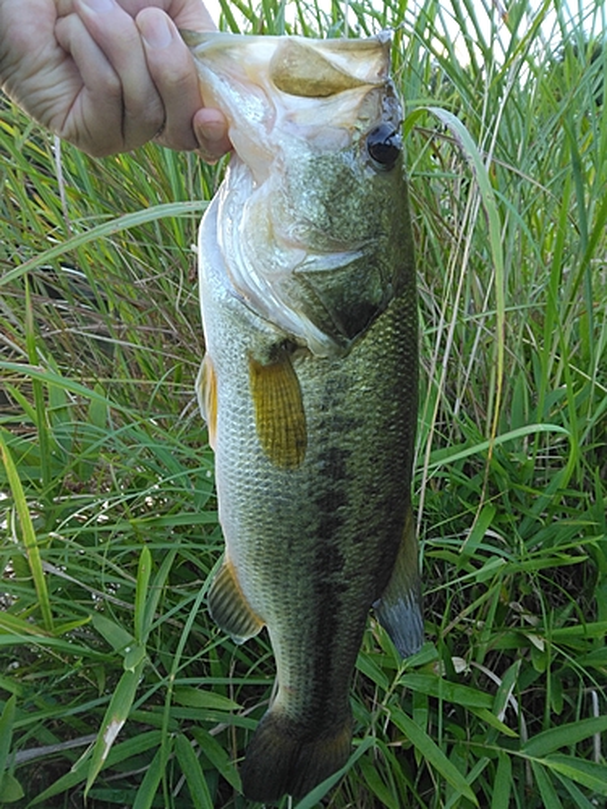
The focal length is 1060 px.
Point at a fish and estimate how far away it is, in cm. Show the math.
Position in the image: (311, 376)
Endpoints: (305, 39), (318, 783)
Size in pixels = √((318 - 305)² + (783 - 39)²) = 744 px
Real size ≈ 36.0 cm
Depth = focal length × real size / size in pixels = 1060 × 36.0 / 744 = 51.3 cm
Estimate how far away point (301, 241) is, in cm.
50.9
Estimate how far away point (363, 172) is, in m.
0.51
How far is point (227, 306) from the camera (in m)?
0.51
